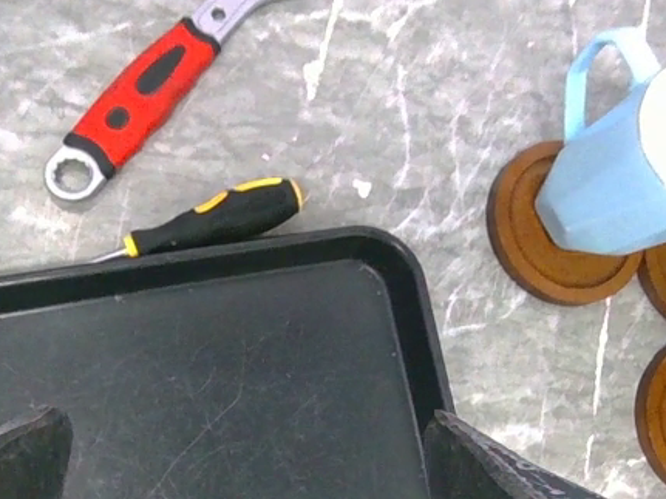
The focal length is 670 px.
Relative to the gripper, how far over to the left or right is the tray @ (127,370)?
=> left 7.6 cm
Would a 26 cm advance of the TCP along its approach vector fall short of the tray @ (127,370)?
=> no
